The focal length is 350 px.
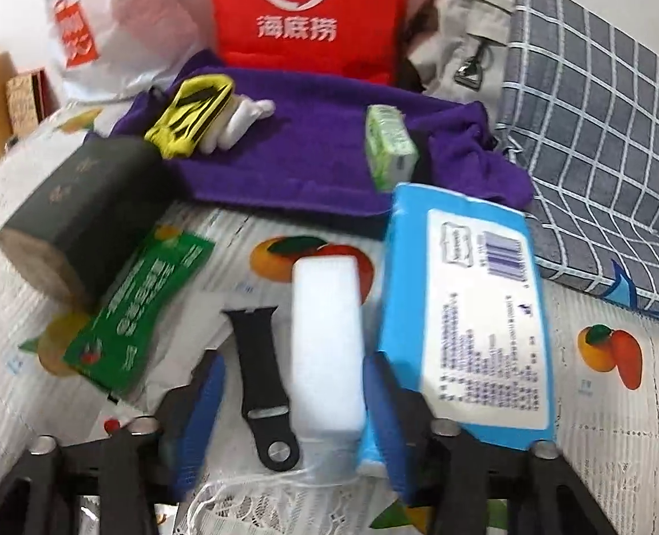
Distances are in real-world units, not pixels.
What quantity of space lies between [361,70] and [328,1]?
9.1cm

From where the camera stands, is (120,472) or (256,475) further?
(256,475)

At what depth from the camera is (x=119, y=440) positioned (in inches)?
2.43

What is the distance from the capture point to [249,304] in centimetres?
21.3

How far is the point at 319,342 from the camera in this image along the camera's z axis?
141 millimetres

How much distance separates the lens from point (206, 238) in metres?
0.244

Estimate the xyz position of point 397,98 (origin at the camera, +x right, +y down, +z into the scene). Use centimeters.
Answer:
(7.9, -18.7, 35.7)

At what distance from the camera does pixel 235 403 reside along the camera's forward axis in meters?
0.172

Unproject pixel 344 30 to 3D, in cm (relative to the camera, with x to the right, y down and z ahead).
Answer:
(2.3, -26.4, 33.0)

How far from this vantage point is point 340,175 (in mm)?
291

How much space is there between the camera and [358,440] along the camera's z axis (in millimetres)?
126

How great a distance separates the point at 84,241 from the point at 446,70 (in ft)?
1.287

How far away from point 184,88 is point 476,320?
0.330 meters

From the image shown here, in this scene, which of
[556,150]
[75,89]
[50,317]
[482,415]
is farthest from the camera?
[75,89]

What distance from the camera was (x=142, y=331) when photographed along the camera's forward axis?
18.8cm

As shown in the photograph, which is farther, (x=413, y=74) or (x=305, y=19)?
(x=413, y=74)

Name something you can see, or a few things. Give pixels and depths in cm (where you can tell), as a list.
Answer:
- dark green box (86,218): 17.2 cm
- green tissue pack (387,147): 24.0 cm
- black rubber strap (261,384): 17.8 cm
- yellow pouch (189,115): 28.1 cm
- fruit-printed bedcover (619,452)
- white foam block (327,344): 14.1 cm

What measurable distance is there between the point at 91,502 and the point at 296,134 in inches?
13.64
